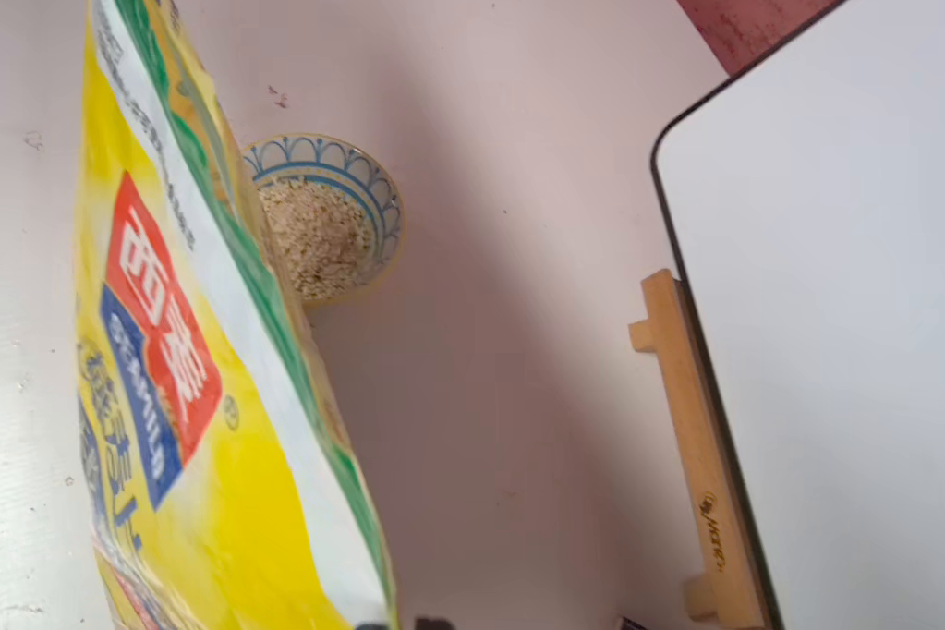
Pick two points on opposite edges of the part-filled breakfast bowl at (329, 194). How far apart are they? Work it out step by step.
Physical span ~ 10.2 cm
Edges: (306, 136), (362, 287)
Apparent span = sqrt((362 - 306)**2 + (287 - 136)**2) = 161 px
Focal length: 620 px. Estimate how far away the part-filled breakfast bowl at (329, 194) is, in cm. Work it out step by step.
Distance from the camera = focal length * physical span / apparent span = 620 * 10.2 / 161 = 39.3 cm
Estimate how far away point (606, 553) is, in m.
0.363
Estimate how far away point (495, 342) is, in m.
0.418
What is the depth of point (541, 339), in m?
0.424
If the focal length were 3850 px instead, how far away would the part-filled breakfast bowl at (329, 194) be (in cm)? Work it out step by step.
Distance from the camera = focal length * physical span / apparent span = 3850 * 10.2 / 161 = 243.9 cm
